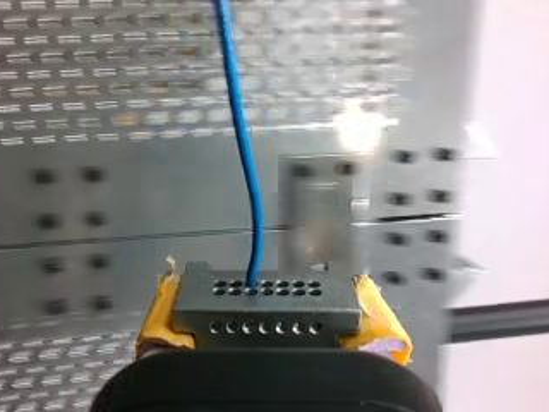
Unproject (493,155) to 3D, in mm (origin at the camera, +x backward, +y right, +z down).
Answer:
(-411, 170, -39)

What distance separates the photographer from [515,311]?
448 mm

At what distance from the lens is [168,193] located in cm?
34.7

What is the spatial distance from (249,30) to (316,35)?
1.71 inches

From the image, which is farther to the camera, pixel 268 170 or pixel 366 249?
pixel 366 249

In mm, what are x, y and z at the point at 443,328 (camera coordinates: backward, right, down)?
(-399, 130, 94)

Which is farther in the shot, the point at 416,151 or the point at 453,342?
the point at 453,342

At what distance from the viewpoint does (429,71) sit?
35.5 centimetres

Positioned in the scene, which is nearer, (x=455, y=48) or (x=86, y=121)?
(x=86, y=121)

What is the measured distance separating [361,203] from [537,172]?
0.517ft

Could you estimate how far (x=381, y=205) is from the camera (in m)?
0.37

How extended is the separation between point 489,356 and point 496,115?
0.20m

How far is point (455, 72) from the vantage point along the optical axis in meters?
0.36

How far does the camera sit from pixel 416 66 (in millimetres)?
353

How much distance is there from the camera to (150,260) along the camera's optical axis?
1.162ft

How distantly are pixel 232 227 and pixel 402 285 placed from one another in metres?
0.14

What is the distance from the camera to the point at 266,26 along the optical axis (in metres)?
0.33
